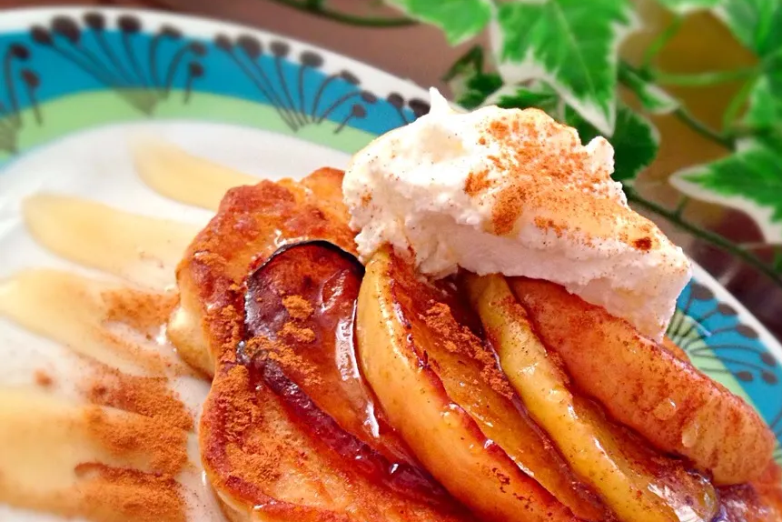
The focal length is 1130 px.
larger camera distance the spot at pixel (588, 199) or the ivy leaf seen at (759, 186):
The ivy leaf seen at (759, 186).
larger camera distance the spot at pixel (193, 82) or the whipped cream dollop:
The spot at pixel (193, 82).
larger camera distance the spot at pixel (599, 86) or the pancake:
The spot at pixel (599, 86).
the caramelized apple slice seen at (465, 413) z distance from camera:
18.8 cm.
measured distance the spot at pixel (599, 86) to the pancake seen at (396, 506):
11.6 cm.
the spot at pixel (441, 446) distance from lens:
18.8 cm.
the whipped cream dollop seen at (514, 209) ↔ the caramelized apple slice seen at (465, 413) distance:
3.6 cm.
